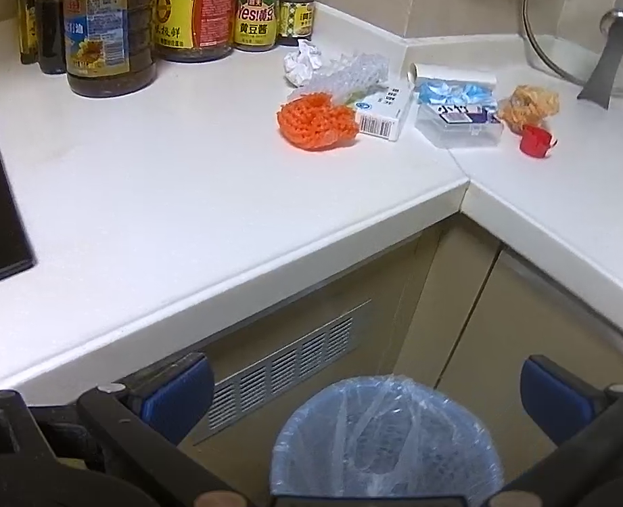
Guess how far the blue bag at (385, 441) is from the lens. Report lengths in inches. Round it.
24
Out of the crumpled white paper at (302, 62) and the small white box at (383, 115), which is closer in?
small white box
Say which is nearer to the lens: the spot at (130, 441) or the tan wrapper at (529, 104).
spot at (130, 441)
